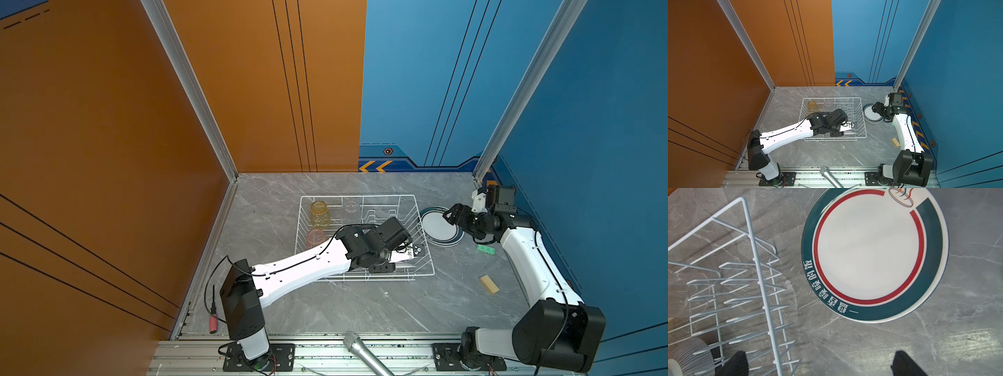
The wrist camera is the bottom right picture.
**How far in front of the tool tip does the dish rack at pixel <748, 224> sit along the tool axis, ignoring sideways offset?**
14.4 centimetres ahead.

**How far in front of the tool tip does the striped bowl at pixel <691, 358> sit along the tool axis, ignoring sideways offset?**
15.2 centimetres ahead.

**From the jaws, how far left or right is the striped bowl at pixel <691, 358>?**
22.6 centimetres to the left, more or less.

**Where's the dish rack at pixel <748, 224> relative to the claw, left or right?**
From what I can see, left.

